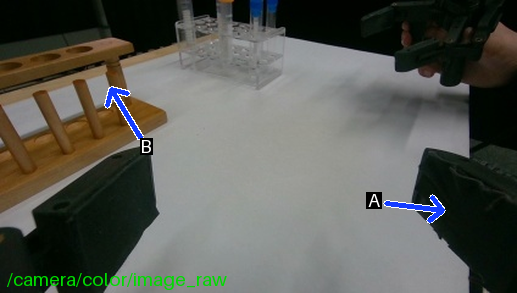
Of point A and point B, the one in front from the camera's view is point A.
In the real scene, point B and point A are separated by 11 inches, point to point.
